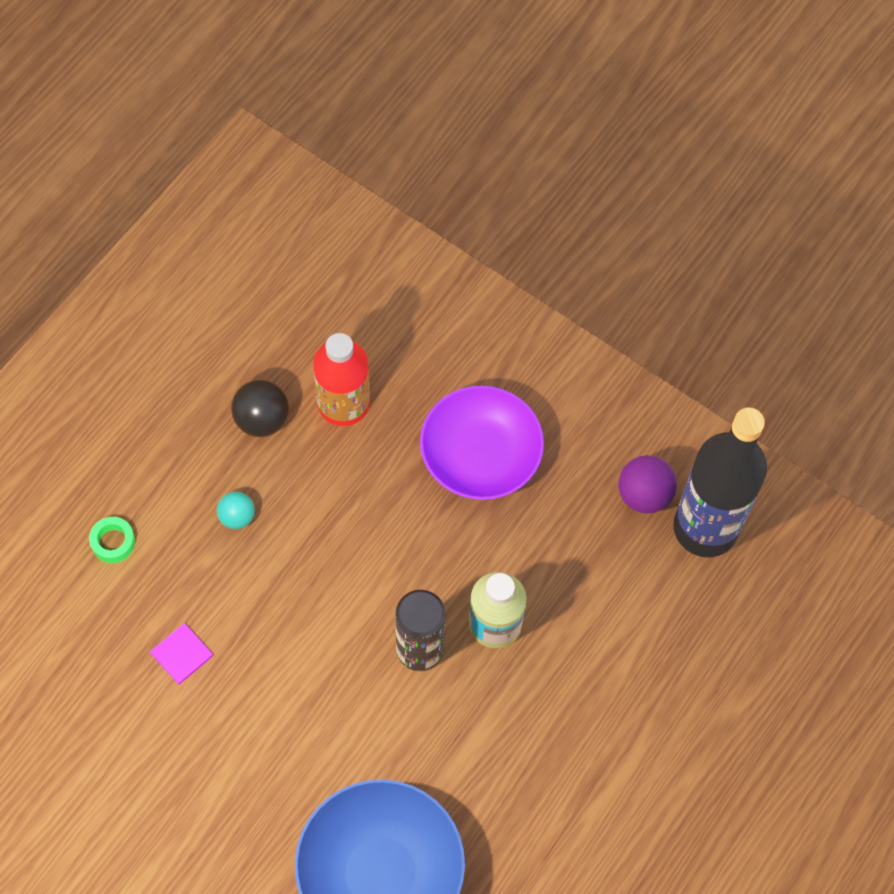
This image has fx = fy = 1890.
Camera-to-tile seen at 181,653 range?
About 2.11 m
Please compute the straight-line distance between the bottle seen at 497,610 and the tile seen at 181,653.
About 0.36 m
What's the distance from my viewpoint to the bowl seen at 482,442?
About 2.22 m
